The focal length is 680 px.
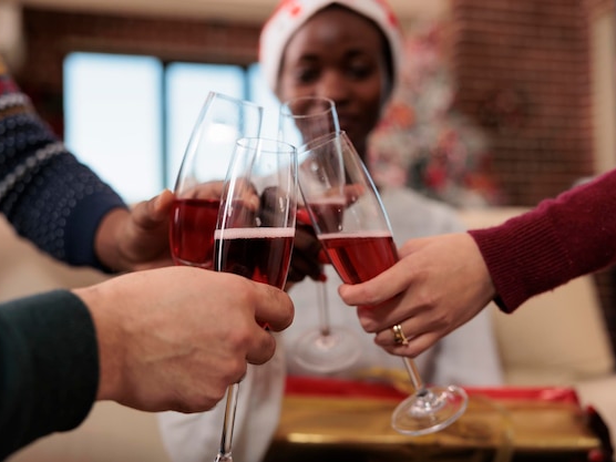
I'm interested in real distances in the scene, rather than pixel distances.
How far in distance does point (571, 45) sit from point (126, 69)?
11.1 ft

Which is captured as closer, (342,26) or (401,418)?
(401,418)

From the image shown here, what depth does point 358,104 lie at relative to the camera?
145 cm

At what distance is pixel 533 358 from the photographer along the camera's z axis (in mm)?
1896

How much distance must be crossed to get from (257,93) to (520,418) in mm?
4907

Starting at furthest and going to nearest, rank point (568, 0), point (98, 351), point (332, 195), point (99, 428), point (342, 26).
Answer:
1. point (568, 0)
2. point (342, 26)
3. point (99, 428)
4. point (332, 195)
5. point (98, 351)

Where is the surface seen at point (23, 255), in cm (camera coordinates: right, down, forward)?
(-69, 6, 165)

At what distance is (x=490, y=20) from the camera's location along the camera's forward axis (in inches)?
178

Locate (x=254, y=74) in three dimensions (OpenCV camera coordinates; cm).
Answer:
(-45, -132, 576)

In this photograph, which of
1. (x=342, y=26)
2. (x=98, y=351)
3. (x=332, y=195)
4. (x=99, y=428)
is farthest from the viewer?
(x=342, y=26)

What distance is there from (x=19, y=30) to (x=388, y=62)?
3794 millimetres

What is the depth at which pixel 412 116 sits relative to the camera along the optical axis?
360cm

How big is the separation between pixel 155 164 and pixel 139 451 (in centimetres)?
472

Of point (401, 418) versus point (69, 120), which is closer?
point (401, 418)

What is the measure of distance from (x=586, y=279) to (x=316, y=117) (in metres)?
1.50

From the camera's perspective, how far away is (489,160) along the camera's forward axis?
4.03 m

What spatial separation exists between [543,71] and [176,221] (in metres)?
4.40

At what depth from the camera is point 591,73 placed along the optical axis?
469 centimetres

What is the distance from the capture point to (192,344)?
0.52 metres

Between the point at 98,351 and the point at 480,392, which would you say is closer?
the point at 98,351

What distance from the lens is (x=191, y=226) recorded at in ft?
2.35

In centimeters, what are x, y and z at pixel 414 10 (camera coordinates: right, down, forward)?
(77, -158, 487)

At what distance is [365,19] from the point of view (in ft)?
4.86
